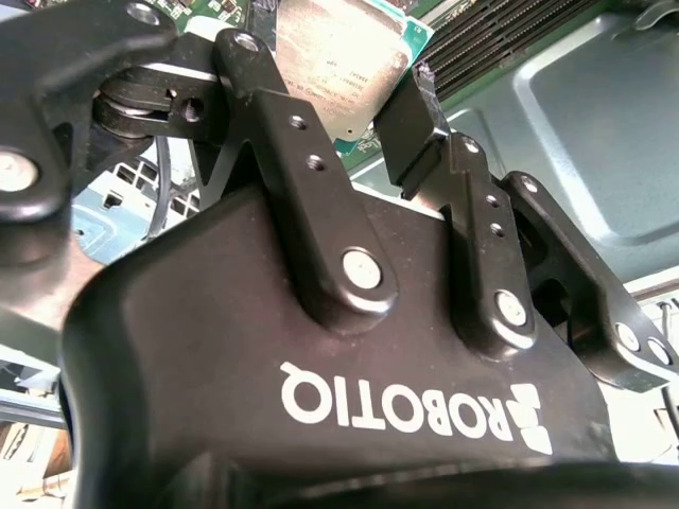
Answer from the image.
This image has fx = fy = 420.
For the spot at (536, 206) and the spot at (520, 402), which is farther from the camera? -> spot at (536, 206)
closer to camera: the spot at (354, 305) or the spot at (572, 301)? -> spot at (354, 305)
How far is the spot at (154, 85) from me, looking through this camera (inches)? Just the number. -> 4.2
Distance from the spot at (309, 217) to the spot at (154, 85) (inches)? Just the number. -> 2.5
